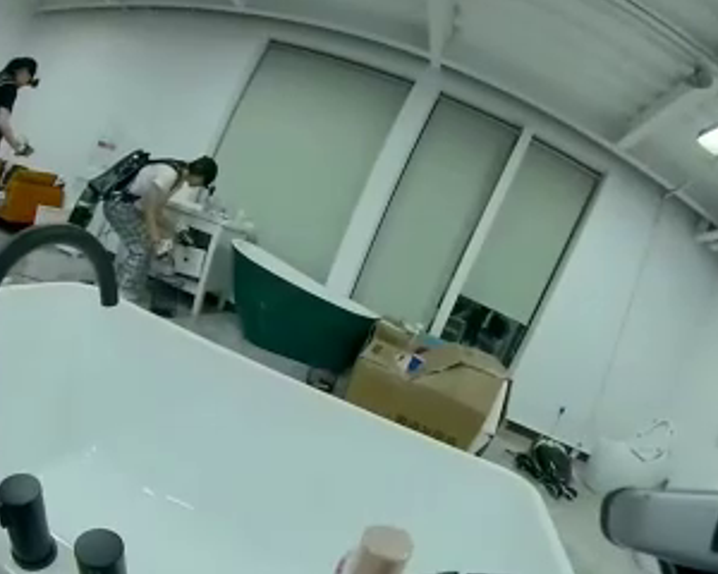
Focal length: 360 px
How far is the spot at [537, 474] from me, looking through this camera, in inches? about 87.7in
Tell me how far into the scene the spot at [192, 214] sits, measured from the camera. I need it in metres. about 3.206m
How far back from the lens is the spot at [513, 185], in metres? about 3.255m
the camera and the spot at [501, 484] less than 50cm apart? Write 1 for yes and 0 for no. 0
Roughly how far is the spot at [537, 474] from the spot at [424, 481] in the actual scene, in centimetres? about 203.1cm
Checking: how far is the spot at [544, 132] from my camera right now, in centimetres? about 315.0cm
